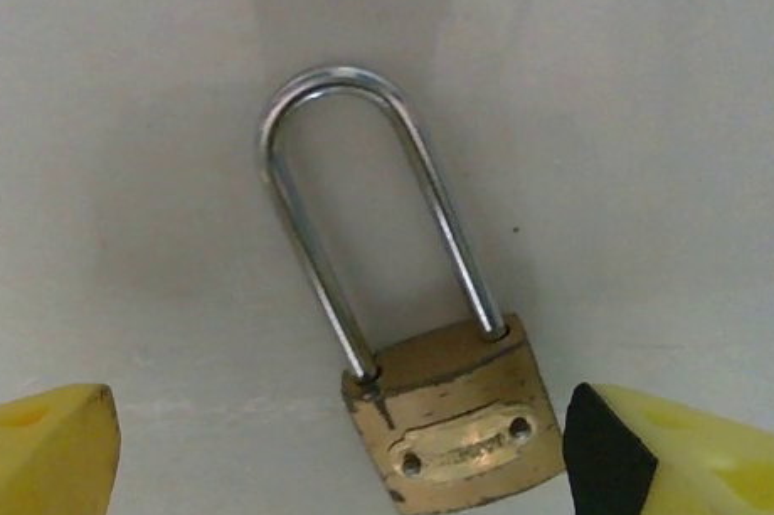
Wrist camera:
**Would you say the brass padlock located at (453, 418) is left or right of the gripper?**
Should be right.

**Guess how far the brass padlock located at (453, 418) is from the lens.**
Maybe 10.0 cm.

